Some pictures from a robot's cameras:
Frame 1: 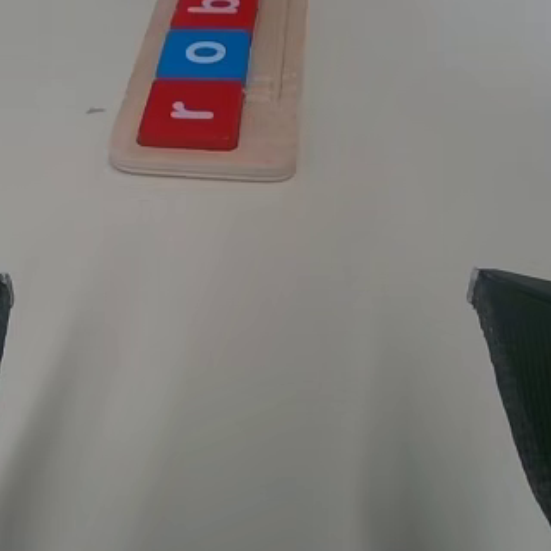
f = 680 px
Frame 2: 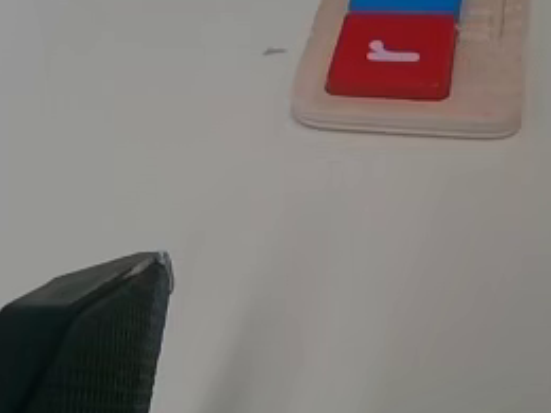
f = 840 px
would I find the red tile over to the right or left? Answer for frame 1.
left
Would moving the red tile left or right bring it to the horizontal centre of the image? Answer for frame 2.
left
